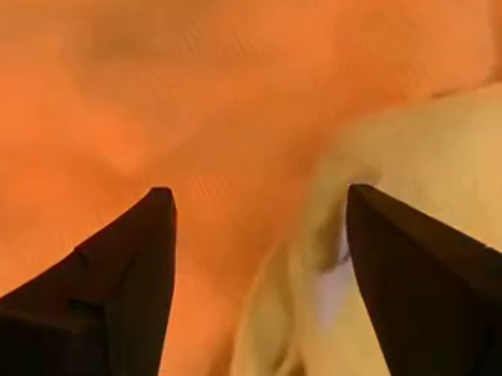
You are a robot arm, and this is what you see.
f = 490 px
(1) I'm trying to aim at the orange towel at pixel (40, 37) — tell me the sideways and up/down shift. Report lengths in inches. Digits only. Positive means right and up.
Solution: -2.0, +1.4
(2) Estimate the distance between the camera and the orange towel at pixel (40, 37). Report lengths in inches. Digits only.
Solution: 4.6
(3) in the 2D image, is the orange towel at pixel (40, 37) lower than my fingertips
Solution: no
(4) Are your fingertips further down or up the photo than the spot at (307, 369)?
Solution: up
